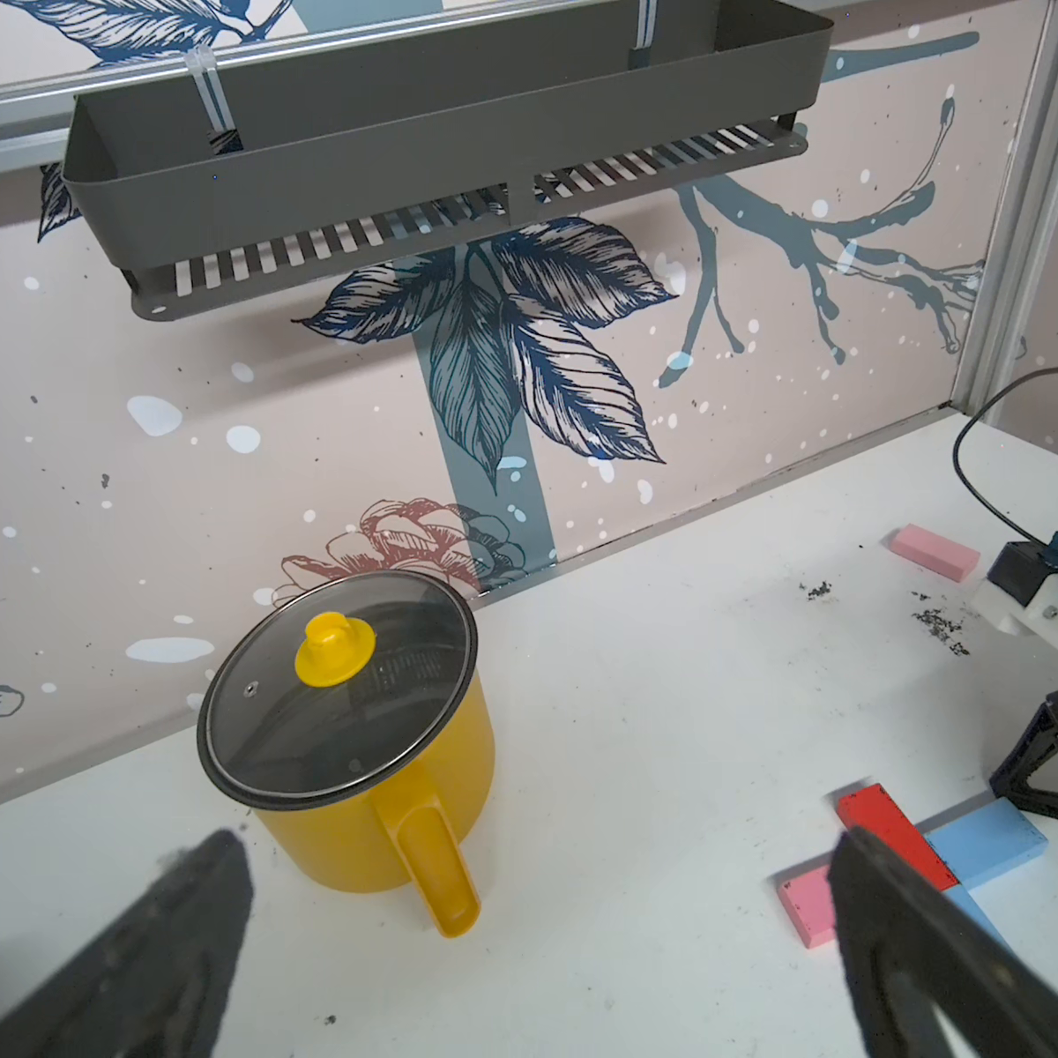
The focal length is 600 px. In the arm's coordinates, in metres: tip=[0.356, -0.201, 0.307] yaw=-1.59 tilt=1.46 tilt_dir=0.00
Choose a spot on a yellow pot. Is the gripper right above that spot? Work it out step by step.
Yellow pot: pixel (369, 805)
Going straight down, the gripper lands: below the image
Error right in the image ≈ -0.115 m
Error up in the image ≈ 0.132 m
Image right, in the arm's axes = (cos(yaw), sin(yaw)) = (cos(-1.59), sin(-1.59)) = (-0.019, -1.000)
Image up, in the arm's axes = (-sin(yaw), cos(yaw)) = (1.000, -0.019)
Move = error right * image right + error up * image up = -0.115 * (-0.019, -1.000) + 0.132 * (1.000, -0.019) = (0.134, 0.112) m
Goal = tip + move = (0.356, -0.201) + (0.134, 0.112) = (0.490, -0.089) m
Length of the move = sqrt(0.134^2 + 0.112^2) = 0.175 m
Lined up (within 0.02 m)? 0.175 >= 0.02, so no
